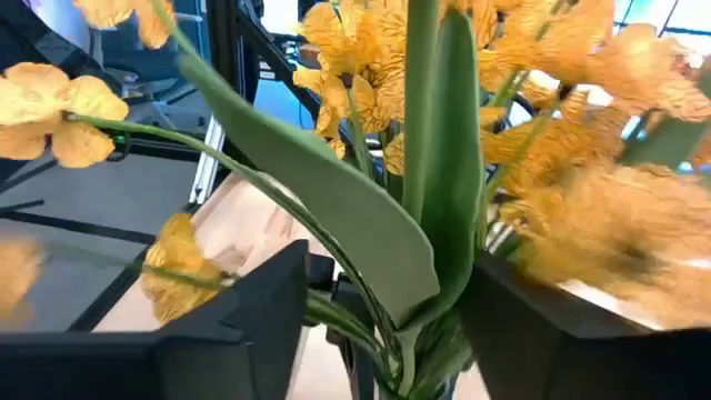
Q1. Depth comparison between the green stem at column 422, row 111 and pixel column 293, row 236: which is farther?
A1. pixel column 293, row 236

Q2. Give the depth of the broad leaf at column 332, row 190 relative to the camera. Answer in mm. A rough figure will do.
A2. 61 millimeters

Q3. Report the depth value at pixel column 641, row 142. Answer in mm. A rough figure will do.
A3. 83 millimeters

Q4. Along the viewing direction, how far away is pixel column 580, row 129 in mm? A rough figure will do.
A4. 85 millimeters

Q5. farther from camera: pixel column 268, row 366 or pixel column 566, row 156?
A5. pixel column 566, row 156

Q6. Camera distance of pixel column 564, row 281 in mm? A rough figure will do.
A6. 69 millimeters

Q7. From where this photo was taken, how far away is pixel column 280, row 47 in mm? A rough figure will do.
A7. 493 millimeters

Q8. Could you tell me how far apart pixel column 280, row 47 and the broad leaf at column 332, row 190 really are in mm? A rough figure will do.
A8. 488 millimeters

